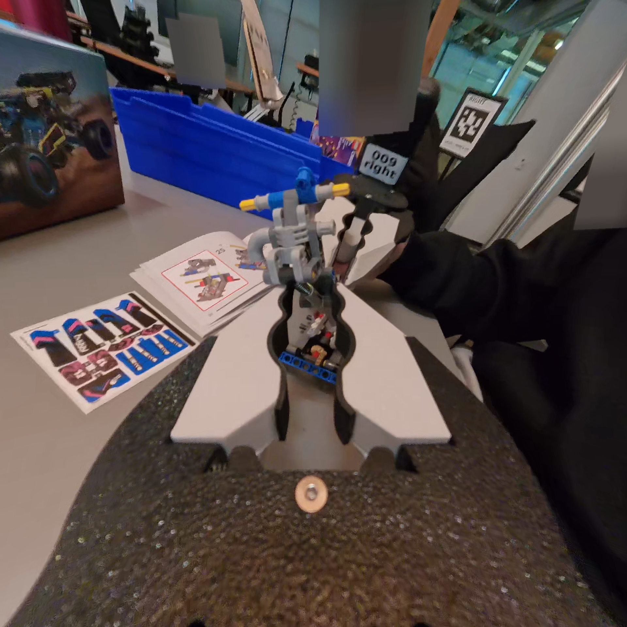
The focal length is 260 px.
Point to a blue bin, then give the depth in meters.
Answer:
[210, 152], 0.382 meters

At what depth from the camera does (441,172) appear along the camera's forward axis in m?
1.485

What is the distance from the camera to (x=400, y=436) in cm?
6.4

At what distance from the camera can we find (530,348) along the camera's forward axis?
1.078 ft

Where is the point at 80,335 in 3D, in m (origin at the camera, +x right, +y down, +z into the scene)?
(-0.164, 0.016, 0.185)

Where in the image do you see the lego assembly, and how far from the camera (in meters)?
[292,258], 0.119 meters

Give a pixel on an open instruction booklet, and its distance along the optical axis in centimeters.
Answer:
(203, 275), 25.6 centimeters

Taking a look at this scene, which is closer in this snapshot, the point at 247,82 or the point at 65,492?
the point at 65,492

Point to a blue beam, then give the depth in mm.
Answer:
(308, 369), 203 mm

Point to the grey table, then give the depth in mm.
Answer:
[68, 271], 225 mm

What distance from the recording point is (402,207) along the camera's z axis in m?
0.239

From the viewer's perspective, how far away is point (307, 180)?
0.365 ft

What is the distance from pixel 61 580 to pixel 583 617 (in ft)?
0.269

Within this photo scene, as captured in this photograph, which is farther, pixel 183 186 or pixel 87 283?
pixel 183 186

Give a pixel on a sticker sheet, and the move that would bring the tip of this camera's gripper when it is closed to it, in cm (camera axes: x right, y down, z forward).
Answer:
(102, 346), offset (-14.8, 3.7, 3.1)

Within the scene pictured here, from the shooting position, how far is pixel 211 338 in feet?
0.310

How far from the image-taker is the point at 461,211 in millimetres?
3543

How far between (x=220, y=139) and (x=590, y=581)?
56.9cm

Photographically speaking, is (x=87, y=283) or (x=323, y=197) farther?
(x=87, y=283)

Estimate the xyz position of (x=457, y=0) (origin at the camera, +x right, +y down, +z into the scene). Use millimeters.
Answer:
(1355, -2952, 2478)

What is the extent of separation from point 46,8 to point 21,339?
0.521m

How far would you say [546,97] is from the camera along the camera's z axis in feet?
9.212

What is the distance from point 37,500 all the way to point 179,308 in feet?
0.466
